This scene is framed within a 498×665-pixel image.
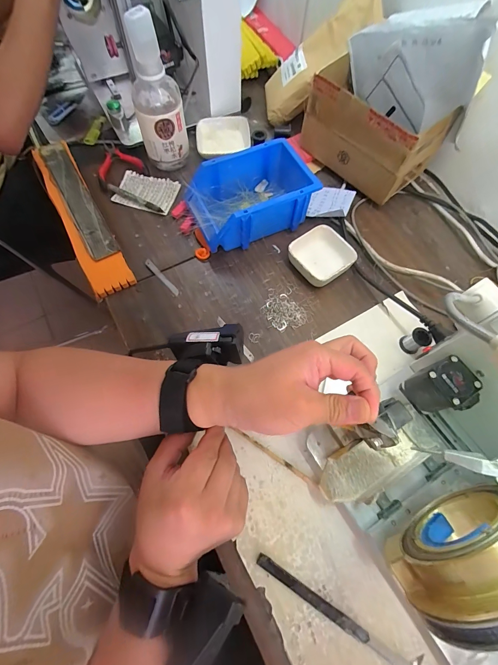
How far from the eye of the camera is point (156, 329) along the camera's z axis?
0.445 metres

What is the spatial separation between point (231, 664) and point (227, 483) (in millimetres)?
276

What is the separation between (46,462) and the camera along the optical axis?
0.263m

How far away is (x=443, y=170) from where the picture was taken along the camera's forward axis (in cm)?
52.5

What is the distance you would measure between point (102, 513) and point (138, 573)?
8.3 centimetres

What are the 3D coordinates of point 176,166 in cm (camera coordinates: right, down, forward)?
(-13.4, -30.5, 56.9)

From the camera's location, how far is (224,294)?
0.471m

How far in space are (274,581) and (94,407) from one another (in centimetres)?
26.9

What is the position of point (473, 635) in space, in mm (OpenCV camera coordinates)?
(131, 178, 186)

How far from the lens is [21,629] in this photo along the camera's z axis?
0.226 meters

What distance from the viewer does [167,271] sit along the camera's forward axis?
0.483 m

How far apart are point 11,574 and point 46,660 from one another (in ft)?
0.221

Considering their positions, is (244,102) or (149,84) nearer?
(149,84)

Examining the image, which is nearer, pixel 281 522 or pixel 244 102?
pixel 281 522

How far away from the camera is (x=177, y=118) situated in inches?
19.48

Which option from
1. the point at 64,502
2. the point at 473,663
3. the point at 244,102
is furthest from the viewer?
the point at 244,102

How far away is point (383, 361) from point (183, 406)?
11.81 inches

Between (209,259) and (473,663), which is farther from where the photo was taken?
(209,259)

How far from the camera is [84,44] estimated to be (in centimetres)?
62.2

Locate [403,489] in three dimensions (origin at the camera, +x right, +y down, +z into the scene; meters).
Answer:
(0.175, 0.179, 0.358)

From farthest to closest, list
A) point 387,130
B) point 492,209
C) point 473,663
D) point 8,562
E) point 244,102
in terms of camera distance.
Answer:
point 244,102 > point 492,209 > point 387,130 > point 473,663 > point 8,562

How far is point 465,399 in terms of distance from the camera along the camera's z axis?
310mm
